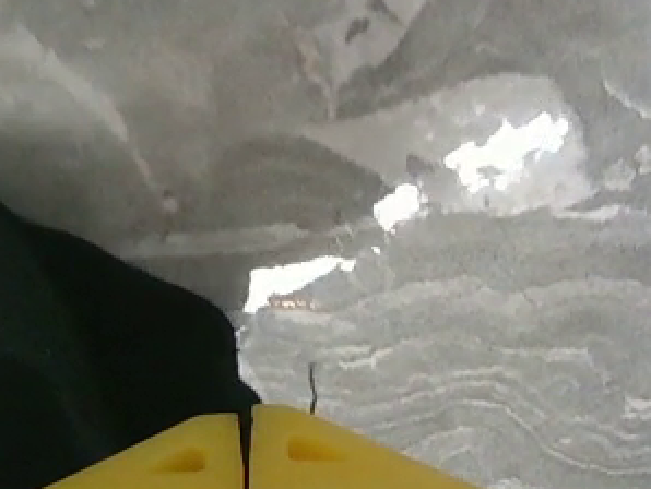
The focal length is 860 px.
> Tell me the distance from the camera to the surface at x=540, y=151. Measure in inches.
Roughly 4.4 in.
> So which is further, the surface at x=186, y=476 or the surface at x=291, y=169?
The surface at x=291, y=169 is the farther one.
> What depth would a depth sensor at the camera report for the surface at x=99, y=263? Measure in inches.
Its depth is about 4.4 in.
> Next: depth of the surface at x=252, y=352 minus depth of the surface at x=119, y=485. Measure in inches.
The surface at x=252, y=352 sits 1.8 in further back.
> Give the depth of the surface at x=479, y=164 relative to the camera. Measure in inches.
Depth: 4.4 in.
